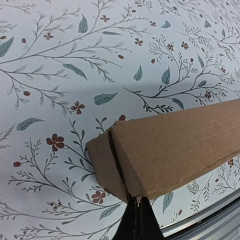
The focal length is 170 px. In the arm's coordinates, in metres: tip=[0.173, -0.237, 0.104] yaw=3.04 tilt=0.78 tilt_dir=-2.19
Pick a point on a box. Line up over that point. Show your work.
Box: at (181, 143)
Spot straight below the gripper: (117, 191)
Offset right in the picture ≈ 0.026 m
Offset up in the picture ≈ 0.037 m
Picture right, in the arm's axes = (cos(yaw), sin(yaw)) = (cos(3.04), sin(3.04)) = (-0.995, 0.101)
Picture up, in the arm's axes = (-sin(yaw), cos(yaw)) = (-0.101, -0.995)
Move = offset right × picture right + offset up × picture up = 0.026 × (-0.995, 0.101) + 0.037 × (-0.101, -0.995) = (-0.030, -0.034) m
New position = tip + move = (0.173, -0.237) + (-0.030, -0.034) = (0.143, -0.271) m
Length of the move = √((-0.030)² + (-0.034)²) = 0.045 m
Lined up before moving (within 0.02 m)? 0.045 ≥ 0.02, so no
